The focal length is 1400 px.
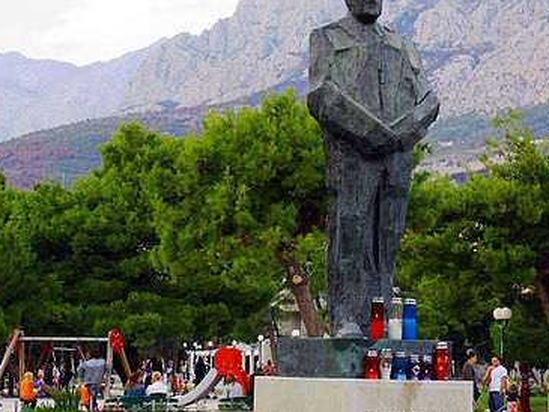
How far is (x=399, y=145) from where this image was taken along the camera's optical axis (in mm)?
10064

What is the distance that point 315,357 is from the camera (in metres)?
9.41

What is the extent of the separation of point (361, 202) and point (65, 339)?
100 ft

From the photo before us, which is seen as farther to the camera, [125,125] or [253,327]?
[253,327]

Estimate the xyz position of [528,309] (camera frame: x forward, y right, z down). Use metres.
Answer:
(45.24, 8.21, 3.33)

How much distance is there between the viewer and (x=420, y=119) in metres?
10.2

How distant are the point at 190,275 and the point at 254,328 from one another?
66.8 ft

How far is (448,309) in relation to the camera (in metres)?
42.9

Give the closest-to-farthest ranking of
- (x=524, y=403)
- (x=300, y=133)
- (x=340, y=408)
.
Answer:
(x=340, y=408), (x=524, y=403), (x=300, y=133)

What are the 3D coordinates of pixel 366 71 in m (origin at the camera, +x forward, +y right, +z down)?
(10.15, 0.66, -0.97)

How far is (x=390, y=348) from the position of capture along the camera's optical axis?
948 cm

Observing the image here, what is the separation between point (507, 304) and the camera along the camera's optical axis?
4301cm

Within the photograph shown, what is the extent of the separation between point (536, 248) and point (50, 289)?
674 inches

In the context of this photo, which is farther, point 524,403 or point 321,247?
point 321,247

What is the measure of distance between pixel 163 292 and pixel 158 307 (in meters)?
1.27

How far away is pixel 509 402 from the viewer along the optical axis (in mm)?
35380

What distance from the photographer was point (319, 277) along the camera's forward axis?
64.5m

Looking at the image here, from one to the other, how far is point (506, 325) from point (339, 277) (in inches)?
1638

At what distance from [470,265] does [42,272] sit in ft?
55.6

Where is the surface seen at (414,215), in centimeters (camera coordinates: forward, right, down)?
(4023, 401, 28)

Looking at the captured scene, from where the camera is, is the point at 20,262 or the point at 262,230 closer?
the point at 262,230

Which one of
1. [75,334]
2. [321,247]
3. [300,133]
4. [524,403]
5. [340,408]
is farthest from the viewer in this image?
[321,247]

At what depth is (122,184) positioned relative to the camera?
2046 inches
